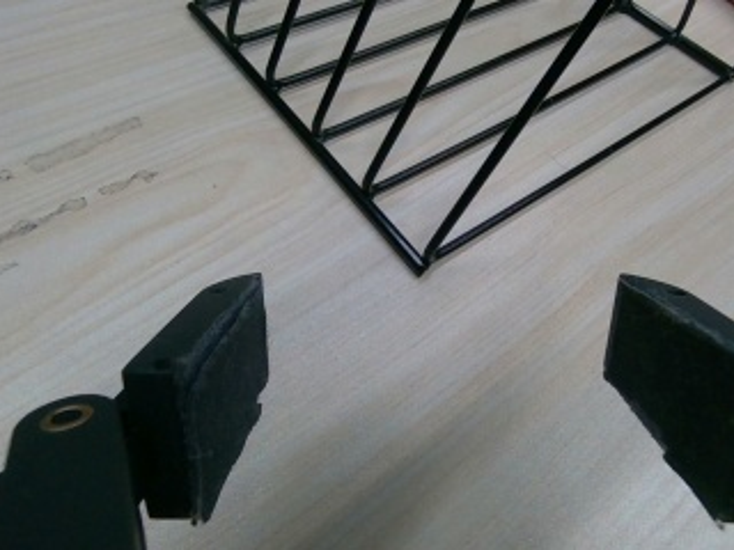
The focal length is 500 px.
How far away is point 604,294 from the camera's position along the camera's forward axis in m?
0.162

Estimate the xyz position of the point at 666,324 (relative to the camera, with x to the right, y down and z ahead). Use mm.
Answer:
(50, 8, 80)

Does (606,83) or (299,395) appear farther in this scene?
(606,83)

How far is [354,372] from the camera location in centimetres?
14.4

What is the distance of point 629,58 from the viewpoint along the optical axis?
0.225 meters

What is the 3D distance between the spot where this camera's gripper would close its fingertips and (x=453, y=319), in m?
0.043

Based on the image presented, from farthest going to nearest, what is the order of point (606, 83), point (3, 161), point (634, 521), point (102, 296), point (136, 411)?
point (606, 83)
point (3, 161)
point (102, 296)
point (634, 521)
point (136, 411)

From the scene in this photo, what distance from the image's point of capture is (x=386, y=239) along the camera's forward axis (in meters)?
0.167

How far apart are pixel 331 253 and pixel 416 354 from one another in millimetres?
43

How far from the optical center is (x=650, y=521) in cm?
12.6

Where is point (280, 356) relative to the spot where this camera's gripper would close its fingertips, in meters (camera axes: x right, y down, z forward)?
(-0.041, 0.016, 0.032)

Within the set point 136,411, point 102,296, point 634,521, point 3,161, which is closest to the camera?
point 136,411

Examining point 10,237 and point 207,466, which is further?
point 10,237

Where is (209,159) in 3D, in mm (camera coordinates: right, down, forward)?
(-55, -41, 180)

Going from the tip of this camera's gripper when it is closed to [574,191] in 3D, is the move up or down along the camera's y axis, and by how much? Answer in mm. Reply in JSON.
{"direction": "up", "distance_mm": 39}

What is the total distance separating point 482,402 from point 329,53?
159 mm

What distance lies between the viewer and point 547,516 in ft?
0.413

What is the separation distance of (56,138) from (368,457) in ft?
0.507

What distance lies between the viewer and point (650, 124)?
203 millimetres

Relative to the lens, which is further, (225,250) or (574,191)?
(574,191)

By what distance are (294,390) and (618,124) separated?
0.171 meters

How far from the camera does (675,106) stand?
210mm

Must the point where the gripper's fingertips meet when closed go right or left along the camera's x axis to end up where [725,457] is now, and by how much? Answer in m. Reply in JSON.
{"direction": "right", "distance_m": 0.036}

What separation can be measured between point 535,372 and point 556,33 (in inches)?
6.80

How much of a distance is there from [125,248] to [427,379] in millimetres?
102

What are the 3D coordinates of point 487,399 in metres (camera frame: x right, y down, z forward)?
(0.035, 0.036, 0.141)

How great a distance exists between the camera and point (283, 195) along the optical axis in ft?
0.569
